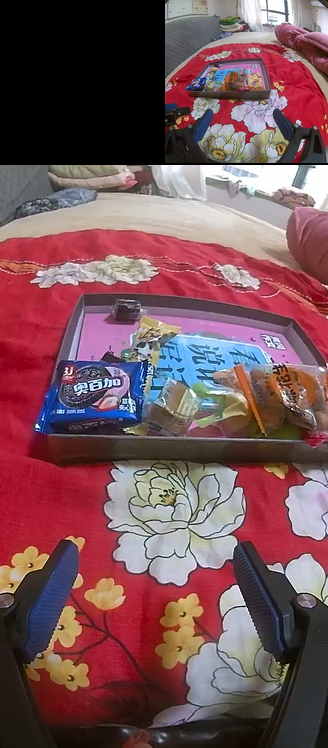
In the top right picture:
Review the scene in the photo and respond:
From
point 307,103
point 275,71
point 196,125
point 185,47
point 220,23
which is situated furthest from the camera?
point 220,23

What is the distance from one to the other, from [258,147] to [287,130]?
106mm

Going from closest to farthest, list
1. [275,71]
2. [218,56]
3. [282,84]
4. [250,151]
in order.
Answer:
1. [250,151]
2. [282,84]
3. [275,71]
4. [218,56]

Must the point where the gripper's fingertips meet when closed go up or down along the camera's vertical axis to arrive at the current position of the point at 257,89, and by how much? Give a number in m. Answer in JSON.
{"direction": "up", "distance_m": 0.022}

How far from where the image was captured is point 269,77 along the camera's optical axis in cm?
29.7

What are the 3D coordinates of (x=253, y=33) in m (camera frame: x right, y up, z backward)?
(0.136, 0.894, -1.237)

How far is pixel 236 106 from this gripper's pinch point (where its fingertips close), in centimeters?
9.7

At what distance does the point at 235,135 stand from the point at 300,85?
298 millimetres

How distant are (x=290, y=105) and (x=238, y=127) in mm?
158

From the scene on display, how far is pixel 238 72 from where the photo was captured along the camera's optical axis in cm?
22.6

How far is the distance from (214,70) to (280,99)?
26.9 cm

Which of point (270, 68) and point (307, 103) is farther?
point (270, 68)

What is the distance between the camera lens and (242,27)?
1.618 meters

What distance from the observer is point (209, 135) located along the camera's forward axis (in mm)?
139

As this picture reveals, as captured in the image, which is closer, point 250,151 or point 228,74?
point 250,151

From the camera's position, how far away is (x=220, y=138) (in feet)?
0.449

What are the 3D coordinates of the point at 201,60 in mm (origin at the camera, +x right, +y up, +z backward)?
(-343, 170, -505)

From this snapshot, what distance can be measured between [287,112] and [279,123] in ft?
0.385

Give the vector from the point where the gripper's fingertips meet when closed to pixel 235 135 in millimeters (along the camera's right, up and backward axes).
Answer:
(-21, -77, -20)

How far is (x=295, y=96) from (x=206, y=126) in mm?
255

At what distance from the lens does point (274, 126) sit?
0.500 feet

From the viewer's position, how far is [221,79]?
0.312 metres

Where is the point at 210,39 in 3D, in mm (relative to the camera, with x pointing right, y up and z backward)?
(-613, 747, -1109)

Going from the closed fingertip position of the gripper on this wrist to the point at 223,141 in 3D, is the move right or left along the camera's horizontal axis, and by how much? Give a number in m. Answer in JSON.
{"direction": "left", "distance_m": 0.048}

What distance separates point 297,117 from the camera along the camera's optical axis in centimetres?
15.8

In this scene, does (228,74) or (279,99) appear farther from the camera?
(228,74)

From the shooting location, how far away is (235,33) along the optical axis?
1417 mm
